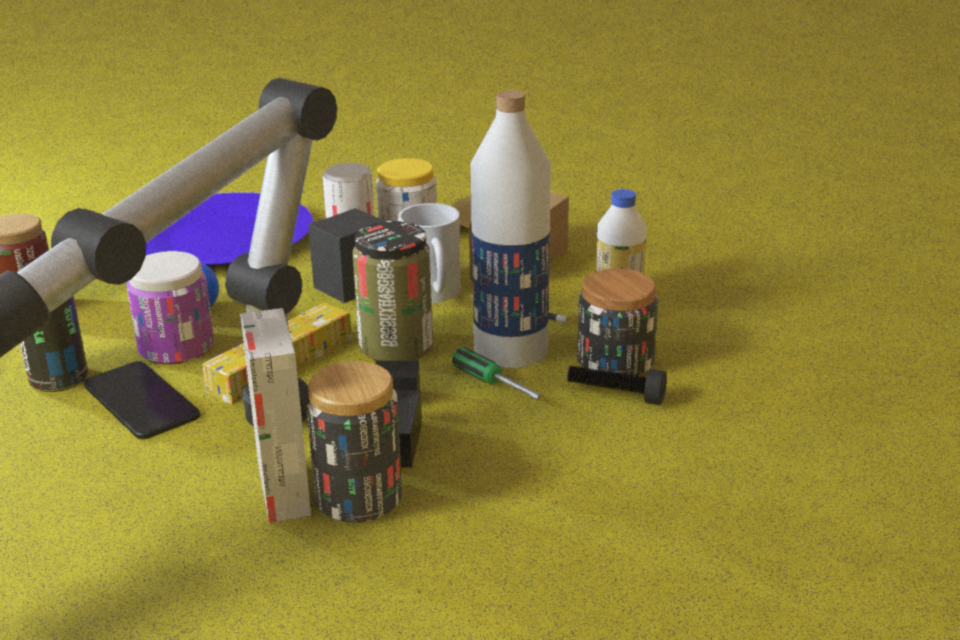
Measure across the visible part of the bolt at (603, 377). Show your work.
Physical size ≈ 11.0 cm
Endpoints: (567, 372), (665, 388)
Apparent size = √((665 − 567)² + (388 − 372)²) = 99 px
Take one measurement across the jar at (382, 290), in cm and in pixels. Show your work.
Physical size ≈ 8.4 cm
Endpoints: (356, 292), (430, 289)
Apparent size = √((430 − 356)² + (292 − 289)²) = 74 px
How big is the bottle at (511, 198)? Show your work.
Physical size ≈ 31.7 cm
Endpoints: (511, 90), (511, 367)
Apparent size = 367 − 90 = 277 px
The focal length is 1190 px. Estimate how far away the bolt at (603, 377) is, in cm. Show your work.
Distance from the camera = focal length × physical size / apparent size = 1190 × 11.0 / 99 = 132.2 cm
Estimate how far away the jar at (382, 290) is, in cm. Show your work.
Distance from the camera = focal length × physical size / apparent size = 1190 × 8.4 / 74 = 135.1 cm
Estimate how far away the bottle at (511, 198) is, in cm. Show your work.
Distance from the camera = focal length × physical size / apparent size = 1190 × 31.7 / 277 = 136.2 cm
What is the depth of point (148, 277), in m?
1.34
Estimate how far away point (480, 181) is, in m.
1.28
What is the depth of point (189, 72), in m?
2.47
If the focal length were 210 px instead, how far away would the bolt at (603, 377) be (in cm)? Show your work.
Distance from the camera = focal length × physical size / apparent size = 210 × 11.0 / 99 = 23.3 cm
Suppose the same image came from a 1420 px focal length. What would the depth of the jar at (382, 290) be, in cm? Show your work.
Distance from the camera = focal length × physical size / apparent size = 1420 × 8.4 / 74 = 161.2 cm
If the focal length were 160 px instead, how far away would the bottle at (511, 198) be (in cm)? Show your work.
Distance from the camera = focal length × physical size / apparent size = 160 × 31.7 / 277 = 18.3 cm
